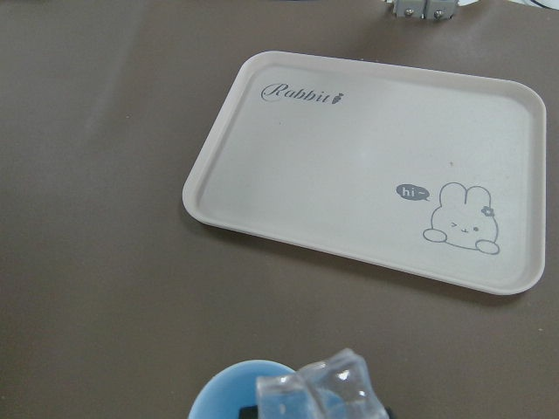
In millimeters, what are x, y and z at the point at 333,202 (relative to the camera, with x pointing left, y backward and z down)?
(-47, -362, -5)

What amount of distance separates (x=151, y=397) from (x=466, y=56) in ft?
1.454

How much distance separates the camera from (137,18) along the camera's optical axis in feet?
1.717

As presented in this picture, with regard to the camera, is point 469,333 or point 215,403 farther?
point 469,333

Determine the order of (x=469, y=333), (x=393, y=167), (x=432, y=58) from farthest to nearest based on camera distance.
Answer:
1. (x=432, y=58)
2. (x=393, y=167)
3. (x=469, y=333)

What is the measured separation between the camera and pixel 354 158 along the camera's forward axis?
1.255 ft

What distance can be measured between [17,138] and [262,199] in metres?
0.290

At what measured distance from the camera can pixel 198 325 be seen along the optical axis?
323 millimetres

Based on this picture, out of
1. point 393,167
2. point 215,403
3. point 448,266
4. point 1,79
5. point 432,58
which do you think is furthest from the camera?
point 1,79

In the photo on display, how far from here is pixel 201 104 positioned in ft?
1.438

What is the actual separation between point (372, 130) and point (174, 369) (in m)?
0.277

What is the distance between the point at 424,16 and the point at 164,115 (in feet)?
1.032

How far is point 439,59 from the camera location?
43.3cm

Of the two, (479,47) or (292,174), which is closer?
(292,174)

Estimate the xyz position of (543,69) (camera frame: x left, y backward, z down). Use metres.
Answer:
(-0.270, -0.412, -0.142)

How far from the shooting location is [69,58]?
49.9 cm

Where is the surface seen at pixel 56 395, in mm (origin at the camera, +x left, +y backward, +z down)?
(172, -308, 144)

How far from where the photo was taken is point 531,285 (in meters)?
0.302

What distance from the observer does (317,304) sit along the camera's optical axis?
32.1cm

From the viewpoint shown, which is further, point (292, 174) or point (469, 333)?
point (292, 174)

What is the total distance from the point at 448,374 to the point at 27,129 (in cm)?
47.8

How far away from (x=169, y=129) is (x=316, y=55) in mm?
184

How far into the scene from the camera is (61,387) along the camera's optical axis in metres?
0.310
